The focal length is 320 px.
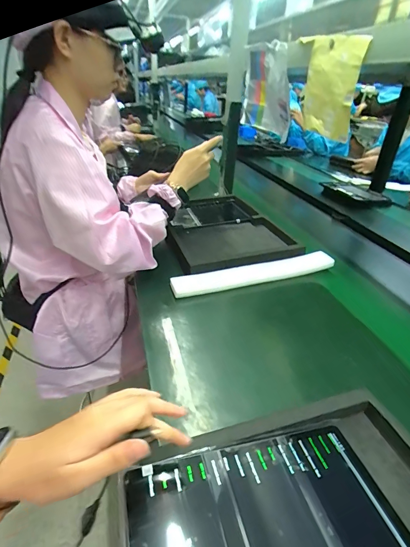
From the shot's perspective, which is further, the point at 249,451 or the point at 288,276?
the point at 288,276

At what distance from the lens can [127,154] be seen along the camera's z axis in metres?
1.802

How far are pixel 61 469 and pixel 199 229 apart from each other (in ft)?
2.324

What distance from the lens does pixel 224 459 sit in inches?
13.46

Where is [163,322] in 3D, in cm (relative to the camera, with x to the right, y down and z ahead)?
(-7.7, 9.1, 58.1)

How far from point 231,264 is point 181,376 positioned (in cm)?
30.8

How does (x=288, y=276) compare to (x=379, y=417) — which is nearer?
(x=379, y=417)

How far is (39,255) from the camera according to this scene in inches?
28.11

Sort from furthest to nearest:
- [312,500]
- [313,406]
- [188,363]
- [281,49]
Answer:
[281,49] → [188,363] → [313,406] → [312,500]

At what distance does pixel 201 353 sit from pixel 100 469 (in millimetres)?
286

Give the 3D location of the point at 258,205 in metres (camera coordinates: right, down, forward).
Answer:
(0.216, -0.277, 1.286)

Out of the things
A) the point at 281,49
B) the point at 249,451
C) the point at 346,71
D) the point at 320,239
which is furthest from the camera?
the point at 320,239

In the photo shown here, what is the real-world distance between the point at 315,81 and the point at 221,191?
52.6 cm

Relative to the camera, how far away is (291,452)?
0.355 m

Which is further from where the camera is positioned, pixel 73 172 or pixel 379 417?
pixel 73 172

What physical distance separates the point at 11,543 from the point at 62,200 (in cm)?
99.7

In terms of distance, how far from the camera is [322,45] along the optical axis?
59.3cm

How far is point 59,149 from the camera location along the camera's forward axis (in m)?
0.566

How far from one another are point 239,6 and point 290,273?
2.478 feet

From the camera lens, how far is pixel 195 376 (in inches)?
18.82

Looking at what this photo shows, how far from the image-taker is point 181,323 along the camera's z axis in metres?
0.587

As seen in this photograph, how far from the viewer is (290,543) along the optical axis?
0.916ft

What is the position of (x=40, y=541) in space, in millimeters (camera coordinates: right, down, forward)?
(-472, 768, 906)
